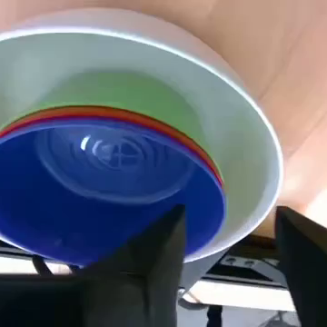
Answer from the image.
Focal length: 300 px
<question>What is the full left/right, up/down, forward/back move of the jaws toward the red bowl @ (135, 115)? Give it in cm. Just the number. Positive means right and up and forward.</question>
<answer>-3.6, 3.5, 1.7</answer>
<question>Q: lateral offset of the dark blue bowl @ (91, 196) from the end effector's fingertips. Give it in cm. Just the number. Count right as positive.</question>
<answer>-7.5</answer>
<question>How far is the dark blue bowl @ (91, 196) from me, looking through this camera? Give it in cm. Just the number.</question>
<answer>17.0</answer>
